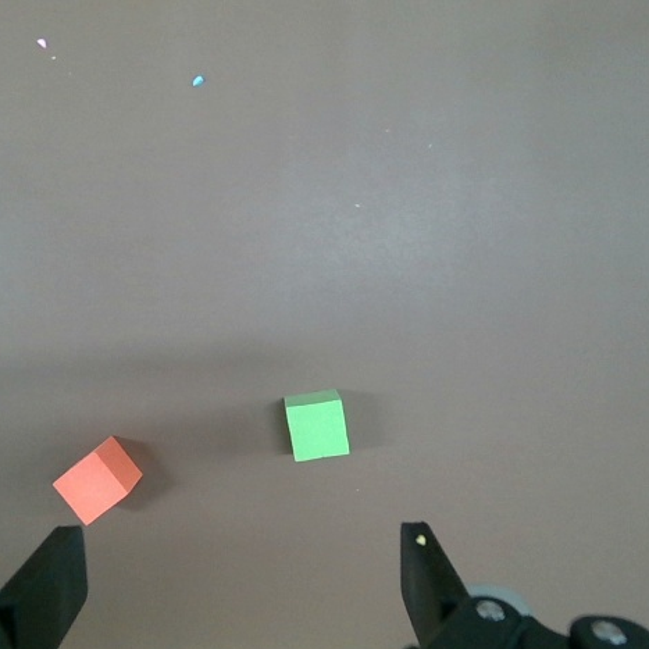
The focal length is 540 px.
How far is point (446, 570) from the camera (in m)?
0.120
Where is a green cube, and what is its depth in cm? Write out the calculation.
Location: (314, 416)
Edge pixels: (311, 394), (322, 458)
Apparent size = √((322 - 311)² + (458 - 394)²) = 65 px
Real size ≈ 7.0 cm
Depth = focal length × real size / apparent size = 540 × 7.0 / 65 = 58.2 cm
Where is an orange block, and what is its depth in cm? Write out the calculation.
Location: (104, 475)
Edge pixels: (69, 504), (129, 457)
Apparent size = √((129 - 69)² + (504 - 457)²) = 76 px
Real size ≈ 8.0 cm
Depth = focal length × real size / apparent size = 540 × 8.0 / 76 = 56.8 cm
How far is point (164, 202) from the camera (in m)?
0.601
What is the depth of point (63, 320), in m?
0.617
